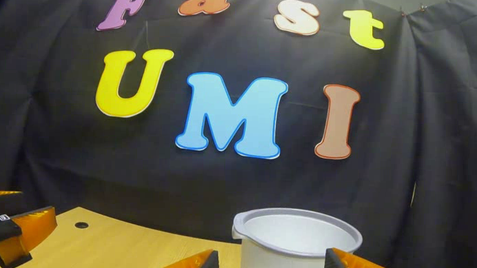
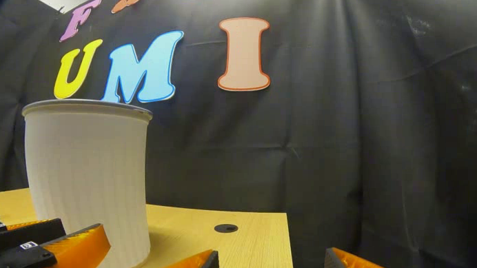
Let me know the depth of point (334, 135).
0.511 metres
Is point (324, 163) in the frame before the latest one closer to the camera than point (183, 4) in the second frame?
yes
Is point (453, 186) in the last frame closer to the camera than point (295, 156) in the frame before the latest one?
yes
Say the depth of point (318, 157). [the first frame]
0.608 metres
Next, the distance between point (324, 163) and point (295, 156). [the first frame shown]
0.092 metres
